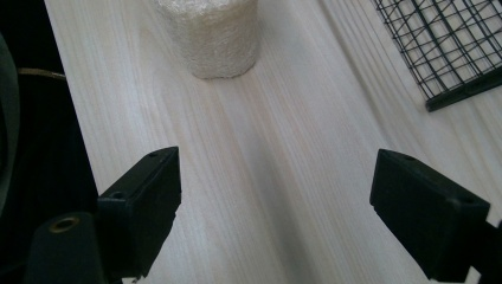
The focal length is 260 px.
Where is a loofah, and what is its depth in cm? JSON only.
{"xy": [211, 25], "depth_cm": 12.9}
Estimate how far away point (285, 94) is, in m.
0.188
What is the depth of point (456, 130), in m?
0.178
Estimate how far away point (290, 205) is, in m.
0.175
